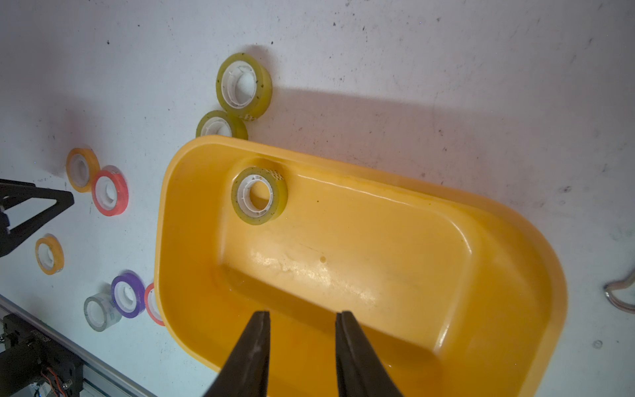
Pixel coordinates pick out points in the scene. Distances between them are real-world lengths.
Prompt: How far from the spot at (454, 164) is the spot at (366, 375)?
Response: 15.6 cm

Prompt: How far from the spot at (479, 116) is the spot at (171, 324)?
Response: 28.1 cm

Prompt: How far from the spot at (160, 269) is the spot at (172, 16)?
Response: 23.4 cm

Prompt: What's the depth of the spot at (479, 116) in this frame?
Response: 15.9 cm

